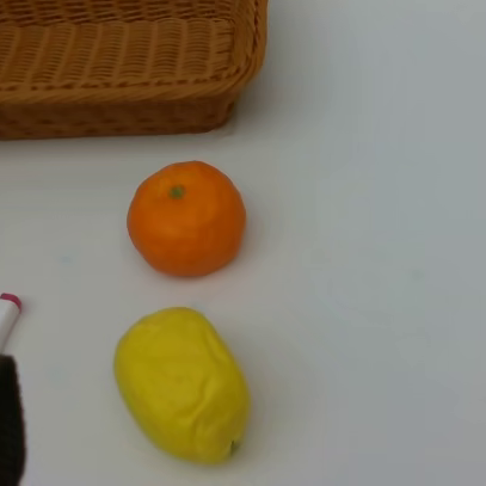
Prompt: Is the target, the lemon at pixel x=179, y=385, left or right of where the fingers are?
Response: left

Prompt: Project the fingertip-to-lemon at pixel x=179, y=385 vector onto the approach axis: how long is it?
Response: 187 millimeters

